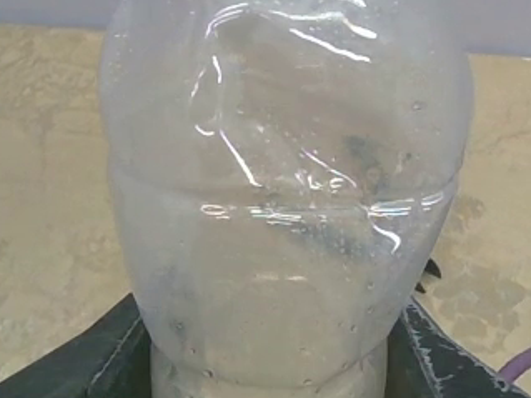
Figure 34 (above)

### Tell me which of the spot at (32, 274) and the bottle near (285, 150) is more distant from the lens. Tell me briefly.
I'd go with the spot at (32, 274).

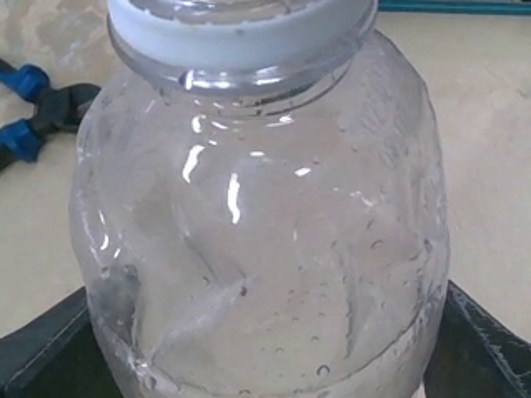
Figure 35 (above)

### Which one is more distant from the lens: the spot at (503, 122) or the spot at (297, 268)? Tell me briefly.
The spot at (503, 122), it's more distant.

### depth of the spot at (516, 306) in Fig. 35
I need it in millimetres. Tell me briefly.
Roughly 319 mm from the viewpoint.

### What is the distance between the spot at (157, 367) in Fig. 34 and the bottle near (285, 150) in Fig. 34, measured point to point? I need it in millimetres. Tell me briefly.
That's roughly 42 mm.

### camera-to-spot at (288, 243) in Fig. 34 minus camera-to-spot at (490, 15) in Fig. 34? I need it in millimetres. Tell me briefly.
My estimate is -600 mm.

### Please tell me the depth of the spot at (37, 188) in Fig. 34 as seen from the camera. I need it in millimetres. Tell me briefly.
583 mm from the camera.

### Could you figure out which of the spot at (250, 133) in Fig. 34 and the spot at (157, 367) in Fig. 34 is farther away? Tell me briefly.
The spot at (157, 367) in Fig. 34 is deeper.

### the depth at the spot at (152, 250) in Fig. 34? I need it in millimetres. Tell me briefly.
99 mm, roughly.

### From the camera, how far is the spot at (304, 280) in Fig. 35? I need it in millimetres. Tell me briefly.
About 89 mm.

